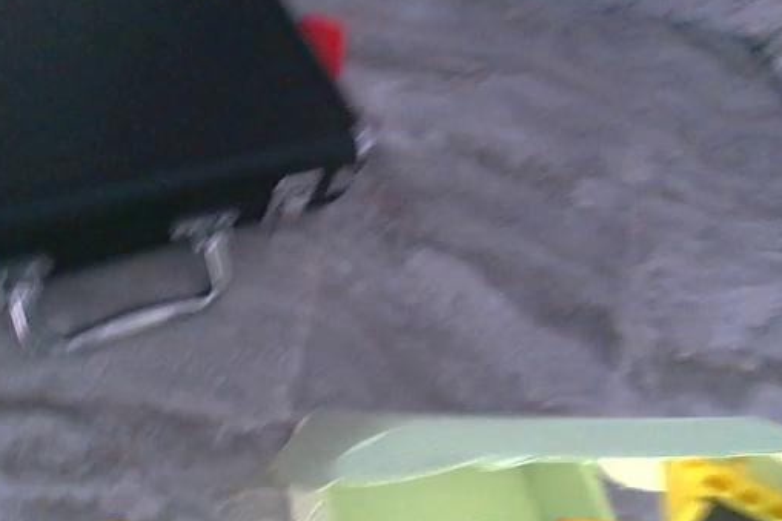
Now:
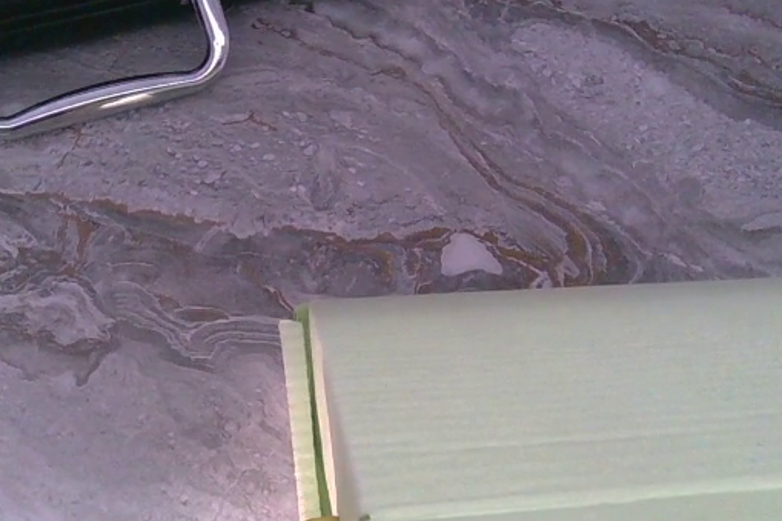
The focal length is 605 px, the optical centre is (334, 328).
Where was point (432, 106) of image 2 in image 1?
[361, 319]
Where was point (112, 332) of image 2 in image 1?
[167, 510]
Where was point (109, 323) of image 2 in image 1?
[164, 503]
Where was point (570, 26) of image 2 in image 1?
[444, 253]
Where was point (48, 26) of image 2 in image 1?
[91, 263]
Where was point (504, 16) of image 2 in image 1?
[402, 242]
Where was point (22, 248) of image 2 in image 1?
[88, 446]
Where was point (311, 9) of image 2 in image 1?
[271, 239]
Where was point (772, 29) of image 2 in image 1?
[558, 258]
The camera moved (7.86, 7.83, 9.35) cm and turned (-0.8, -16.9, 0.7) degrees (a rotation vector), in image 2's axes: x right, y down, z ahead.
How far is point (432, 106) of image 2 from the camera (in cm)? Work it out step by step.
In image 1: (361, 319)
Lens distortion: small
Corrected for the turn = (361, 319) rotated by (0.8, 16.9, -0.7) degrees = (548, 308)
Shift in y = 308 - 106 = 202 px
Pixels from centre = 308 - 328 = -20 px
Depth = (focal length * move down - pixels from centre * move ahead) / shift = (605 * 7.83 - (-20) * 9.35) / 202 = (4737.15 - (-187)) / 202 = 4924.15 / 202 = 24.4 cm
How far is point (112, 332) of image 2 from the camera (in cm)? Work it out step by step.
In image 1: (167, 510)
Lens distortion: small
Corrected for the turn = (167, 510) rotated by (0.8, 16.9, -0.7) degrees = (352, 495)
Shift in x = 352 - 112 = 240 px
Pixels from centre = 352 - 334 = 18 px
Depth = (focal length * move right - pixels from centre * move ahead) / shift = (605 * 7.86 - 18 * 9.35) / 240 = (4755.3 - 168.3) / 240 = 4587 / 240 = 19.1 cm
